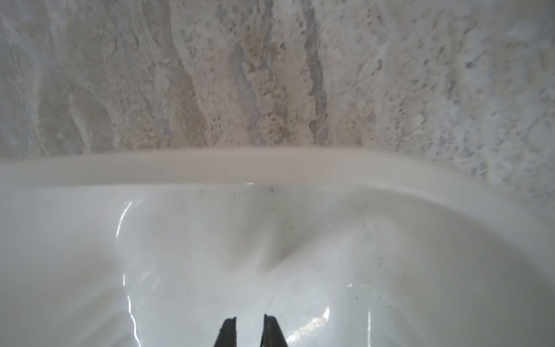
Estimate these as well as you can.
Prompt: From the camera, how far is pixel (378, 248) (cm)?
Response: 10.5

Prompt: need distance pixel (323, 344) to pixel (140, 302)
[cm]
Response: 10.1

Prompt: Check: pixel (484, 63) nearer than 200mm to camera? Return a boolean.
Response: True

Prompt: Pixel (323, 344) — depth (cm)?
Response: 11.4

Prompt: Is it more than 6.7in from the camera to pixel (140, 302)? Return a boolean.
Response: False

